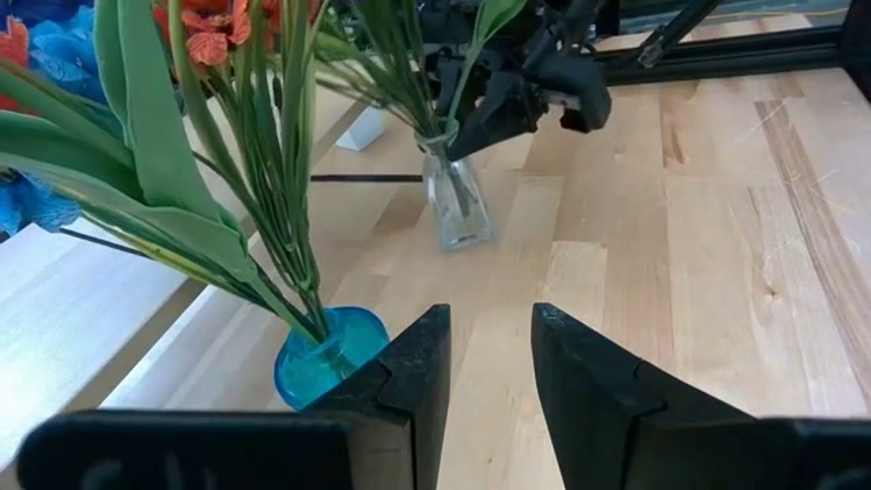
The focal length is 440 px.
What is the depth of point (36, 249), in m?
0.289
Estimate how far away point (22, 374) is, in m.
0.201
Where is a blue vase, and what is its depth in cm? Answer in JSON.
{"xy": [313, 366], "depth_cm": 25.6}
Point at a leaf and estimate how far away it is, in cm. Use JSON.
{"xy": [170, 178], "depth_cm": 11.8}
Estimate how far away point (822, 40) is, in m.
0.513
